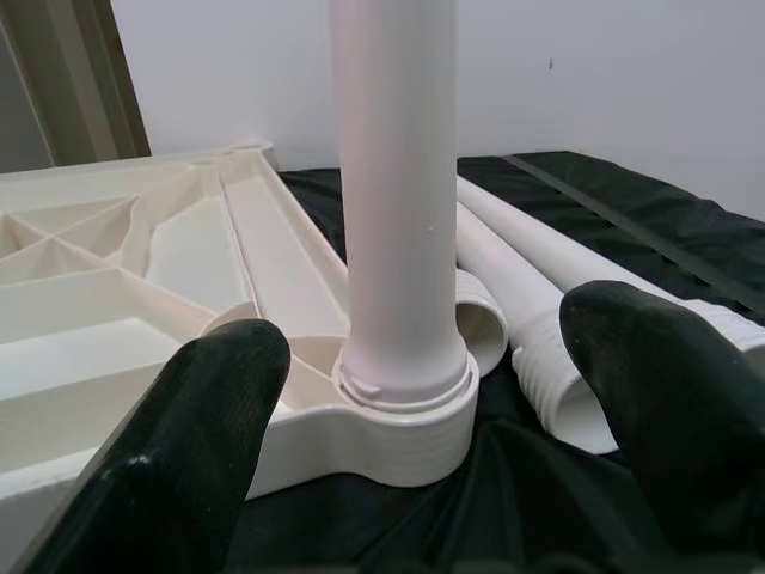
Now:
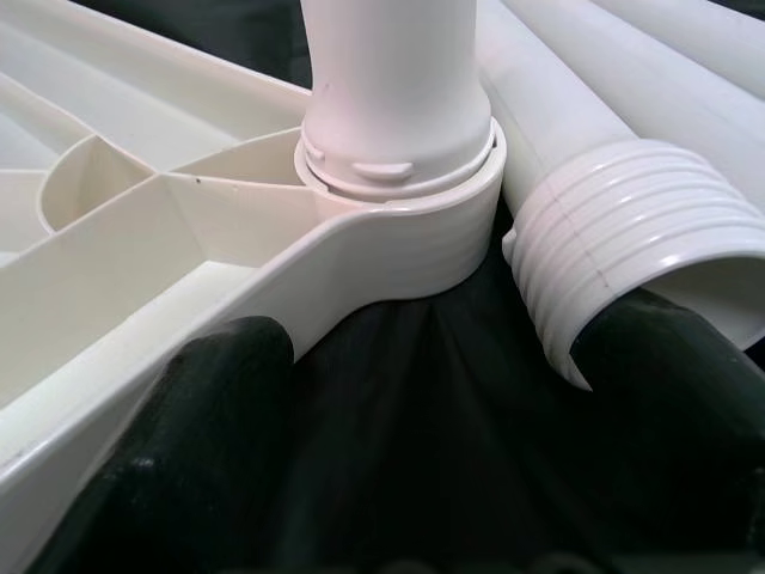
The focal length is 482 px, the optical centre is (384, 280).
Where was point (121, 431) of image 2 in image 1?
on the gripper
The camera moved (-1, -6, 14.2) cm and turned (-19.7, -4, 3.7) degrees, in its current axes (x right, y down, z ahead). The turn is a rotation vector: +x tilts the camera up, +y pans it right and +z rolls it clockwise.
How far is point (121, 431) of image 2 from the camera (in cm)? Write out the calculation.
Match in image 1: it moves with the camera, so can't triangulate
Depth by eye ≈ 6.2 cm
